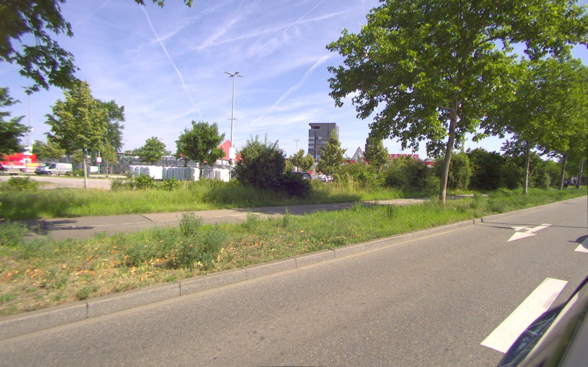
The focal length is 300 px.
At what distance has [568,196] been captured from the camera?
24541mm

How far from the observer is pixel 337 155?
30604 mm

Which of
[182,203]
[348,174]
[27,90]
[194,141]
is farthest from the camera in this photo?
[194,141]

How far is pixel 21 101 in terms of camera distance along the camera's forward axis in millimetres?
11119

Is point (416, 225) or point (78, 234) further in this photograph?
point (416, 225)

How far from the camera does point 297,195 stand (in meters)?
17.5

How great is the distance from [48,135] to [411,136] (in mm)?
20566

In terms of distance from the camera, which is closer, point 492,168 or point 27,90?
point 27,90

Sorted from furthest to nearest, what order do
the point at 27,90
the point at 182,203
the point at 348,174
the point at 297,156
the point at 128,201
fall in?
the point at 297,156, the point at 348,174, the point at 182,203, the point at 128,201, the point at 27,90

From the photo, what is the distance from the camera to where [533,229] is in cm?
921

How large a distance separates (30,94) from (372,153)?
33.2 meters

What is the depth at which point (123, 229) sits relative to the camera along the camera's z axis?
8024 mm

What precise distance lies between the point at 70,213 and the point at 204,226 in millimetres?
5060

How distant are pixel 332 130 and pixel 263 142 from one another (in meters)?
15.3

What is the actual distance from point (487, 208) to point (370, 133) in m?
6.32

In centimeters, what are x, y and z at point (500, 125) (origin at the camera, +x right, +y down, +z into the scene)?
(1483, -372, 2139)

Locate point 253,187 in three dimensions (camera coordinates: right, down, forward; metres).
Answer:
(-1.94, 0.35, 15.97)

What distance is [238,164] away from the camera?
1746 cm

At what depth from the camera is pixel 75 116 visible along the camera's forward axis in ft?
58.4

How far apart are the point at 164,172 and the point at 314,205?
30.0 m

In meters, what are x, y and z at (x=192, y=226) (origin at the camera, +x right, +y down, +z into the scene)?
(-2.28, 1.04, 7.07)

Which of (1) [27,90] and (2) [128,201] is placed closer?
(1) [27,90]

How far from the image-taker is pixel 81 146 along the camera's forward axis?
674 inches
